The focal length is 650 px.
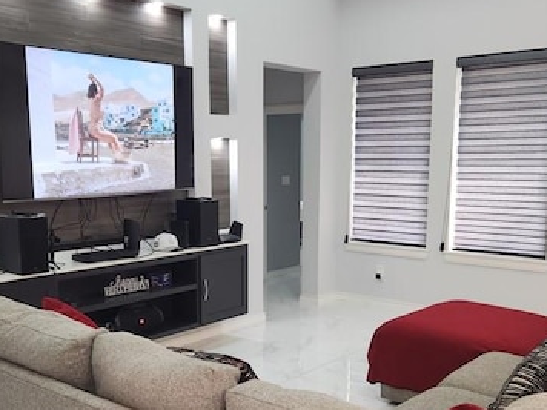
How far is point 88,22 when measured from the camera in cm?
448

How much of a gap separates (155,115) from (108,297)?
1356 mm

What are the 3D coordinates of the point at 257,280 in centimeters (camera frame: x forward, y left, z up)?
(570, 15, -67)

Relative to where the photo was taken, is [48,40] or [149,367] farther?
[48,40]

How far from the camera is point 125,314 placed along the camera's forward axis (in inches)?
173

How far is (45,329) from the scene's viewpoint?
7.24ft

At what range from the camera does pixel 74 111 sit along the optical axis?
418 centimetres

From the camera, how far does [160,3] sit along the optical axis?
4.89m

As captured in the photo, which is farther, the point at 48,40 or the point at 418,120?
the point at 418,120

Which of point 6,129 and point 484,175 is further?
point 484,175

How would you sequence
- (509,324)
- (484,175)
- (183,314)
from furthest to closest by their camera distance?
1. (484,175)
2. (183,314)
3. (509,324)

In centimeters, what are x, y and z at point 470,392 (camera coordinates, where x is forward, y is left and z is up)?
(282, -85, -81)

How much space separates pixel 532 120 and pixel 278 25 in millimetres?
2319

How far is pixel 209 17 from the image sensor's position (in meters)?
5.28

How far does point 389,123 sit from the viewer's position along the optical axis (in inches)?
254

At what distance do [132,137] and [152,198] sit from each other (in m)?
0.59

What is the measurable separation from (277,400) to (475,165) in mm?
4805

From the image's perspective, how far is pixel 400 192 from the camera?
6408mm

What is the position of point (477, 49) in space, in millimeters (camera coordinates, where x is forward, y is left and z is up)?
(5927, -1773, 1346)

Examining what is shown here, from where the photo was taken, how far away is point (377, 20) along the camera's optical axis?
6460mm

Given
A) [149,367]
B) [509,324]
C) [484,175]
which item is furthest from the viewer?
[484,175]

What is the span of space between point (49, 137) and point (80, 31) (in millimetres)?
852

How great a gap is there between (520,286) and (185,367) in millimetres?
4665
